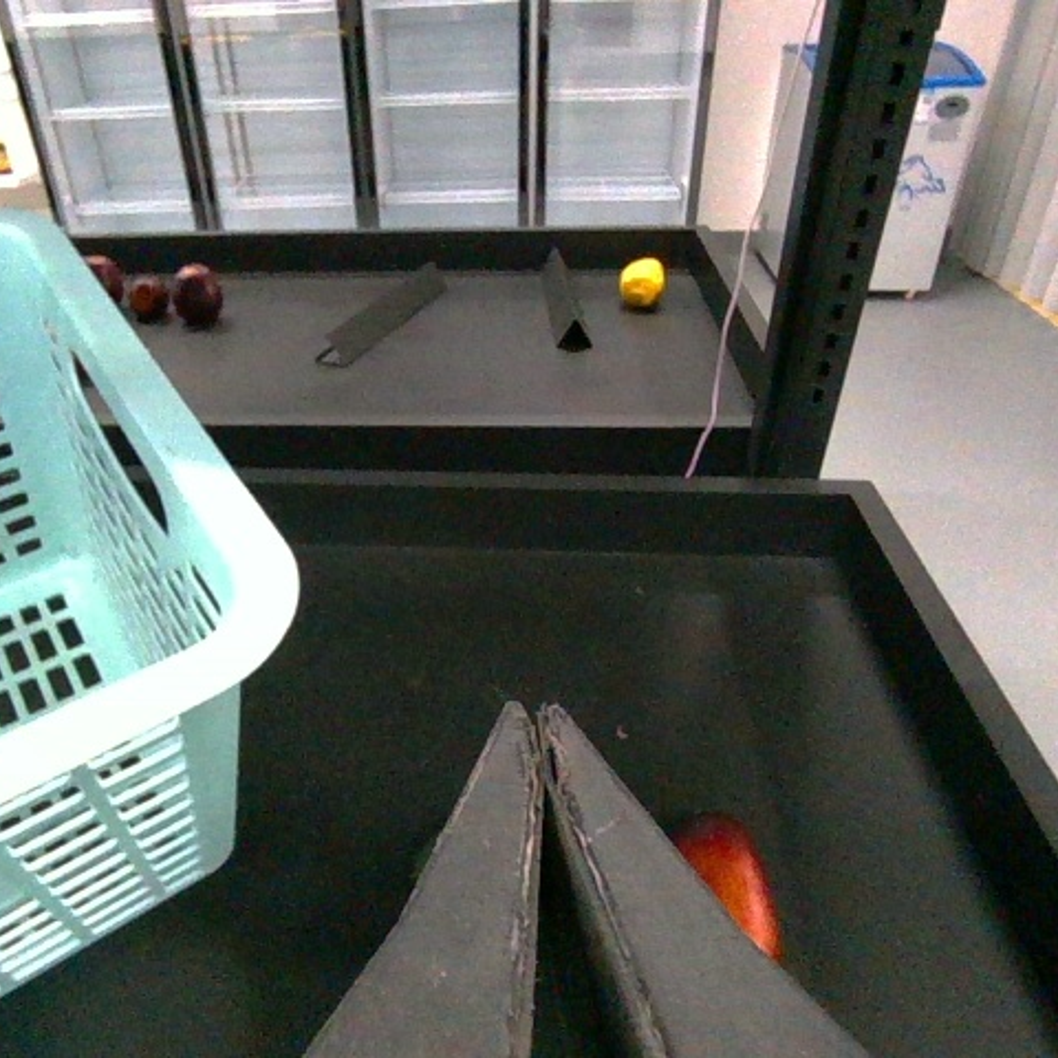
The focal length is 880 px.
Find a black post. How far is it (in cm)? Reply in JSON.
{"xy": [873, 45], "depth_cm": 59.5}
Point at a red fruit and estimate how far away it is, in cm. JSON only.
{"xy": [717, 847], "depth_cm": 48.9}
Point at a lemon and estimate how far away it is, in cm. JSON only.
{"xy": [644, 276], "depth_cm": 128.6}
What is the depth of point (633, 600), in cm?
75.6
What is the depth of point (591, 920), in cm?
7.4
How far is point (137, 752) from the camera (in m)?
0.258
